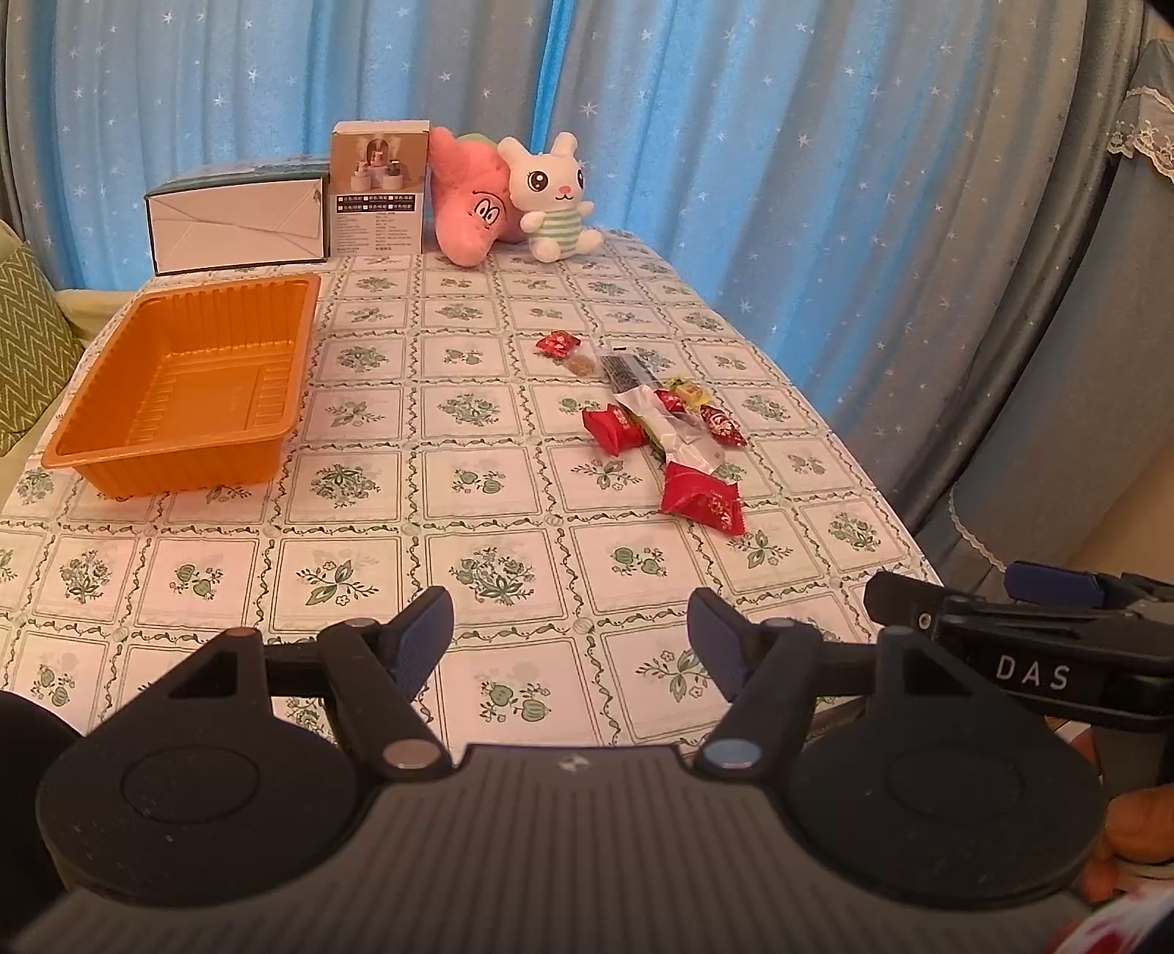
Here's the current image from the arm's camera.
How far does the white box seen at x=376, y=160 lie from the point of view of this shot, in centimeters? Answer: Maybe 61.8 centimeters.
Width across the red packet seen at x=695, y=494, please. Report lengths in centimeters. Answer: 3.6 centimeters wide.
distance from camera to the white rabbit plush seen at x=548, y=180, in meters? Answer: Somewhere near 0.683 meters.
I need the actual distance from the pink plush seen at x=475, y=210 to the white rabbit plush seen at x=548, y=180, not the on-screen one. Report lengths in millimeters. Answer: 110 millimeters
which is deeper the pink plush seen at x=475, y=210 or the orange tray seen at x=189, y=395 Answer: It's the pink plush.
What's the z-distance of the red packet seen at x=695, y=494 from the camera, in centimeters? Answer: Around 39.5 centimeters.
